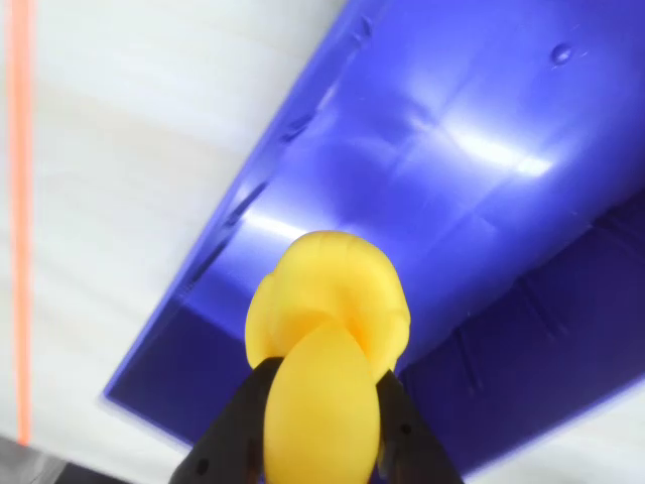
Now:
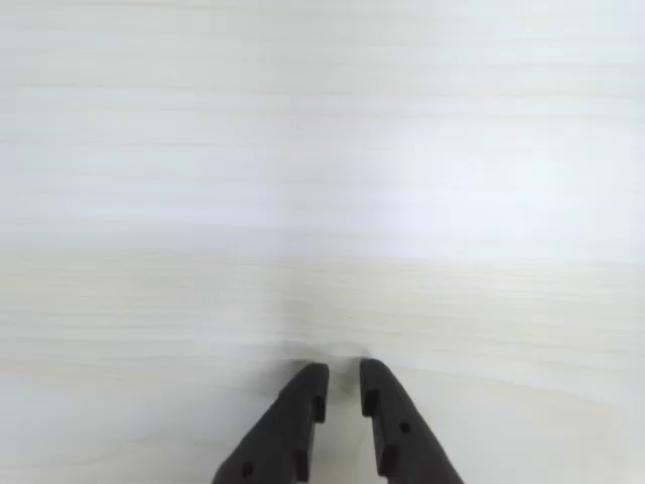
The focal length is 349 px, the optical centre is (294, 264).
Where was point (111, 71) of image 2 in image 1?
out of view
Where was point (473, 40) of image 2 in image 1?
out of view
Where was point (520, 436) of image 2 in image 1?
out of view
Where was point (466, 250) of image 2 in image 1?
out of view
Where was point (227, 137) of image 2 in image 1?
out of view
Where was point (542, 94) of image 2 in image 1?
out of view
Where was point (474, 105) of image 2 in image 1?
out of view
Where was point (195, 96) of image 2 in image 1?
out of view
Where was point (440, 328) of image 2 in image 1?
out of view
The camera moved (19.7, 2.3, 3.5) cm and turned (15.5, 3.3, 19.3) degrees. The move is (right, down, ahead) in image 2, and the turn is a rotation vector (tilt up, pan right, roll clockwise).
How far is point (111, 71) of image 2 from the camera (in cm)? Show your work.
Same point in image 1: out of view, so can't triangulate
Depth by eye ≈ 13.2 cm
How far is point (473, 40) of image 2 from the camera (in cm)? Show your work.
Same point in image 1: out of view, so can't triangulate
Depth by eye ≈ 12.4 cm
